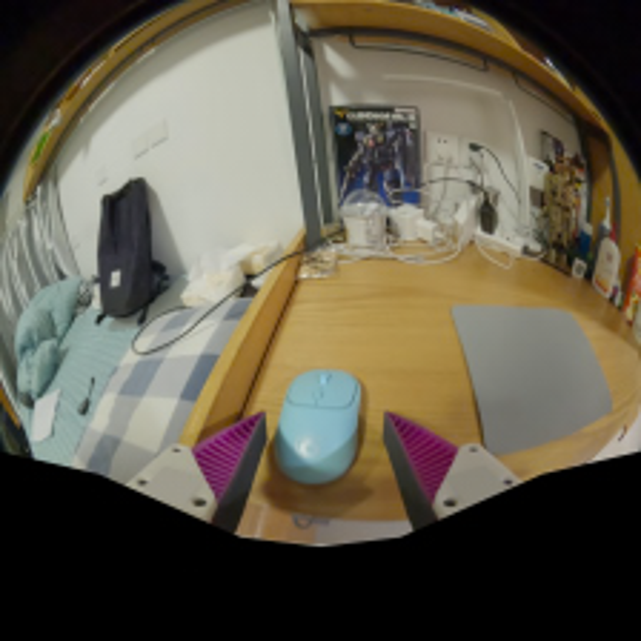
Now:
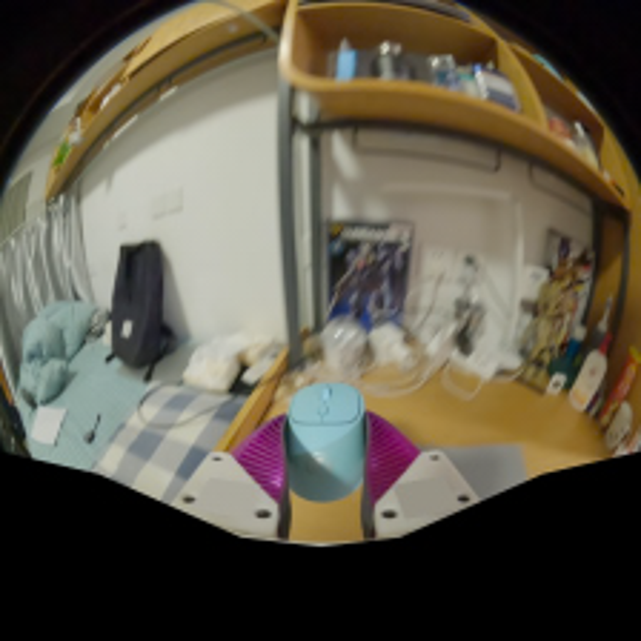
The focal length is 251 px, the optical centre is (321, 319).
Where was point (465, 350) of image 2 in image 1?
[487, 229]
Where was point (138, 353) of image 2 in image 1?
[129, 297]
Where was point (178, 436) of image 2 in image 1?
[182, 351]
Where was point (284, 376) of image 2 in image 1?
[305, 255]
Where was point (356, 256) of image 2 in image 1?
[365, 135]
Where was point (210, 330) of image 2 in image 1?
[205, 256]
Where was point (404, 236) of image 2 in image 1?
[410, 117]
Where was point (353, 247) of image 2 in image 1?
[361, 127]
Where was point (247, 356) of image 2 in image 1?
[252, 264]
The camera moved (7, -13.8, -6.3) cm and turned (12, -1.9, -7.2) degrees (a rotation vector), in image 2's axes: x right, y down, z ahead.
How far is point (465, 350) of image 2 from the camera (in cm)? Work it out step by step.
Same point in image 1: (487, 229)
Lens distortion: too large to triangulate
Estimated depth ≈ 50.4 cm
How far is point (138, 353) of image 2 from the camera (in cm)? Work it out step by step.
Same point in image 1: (129, 297)
Lens distortion: too large to triangulate
Estimated depth ≈ 73.1 cm
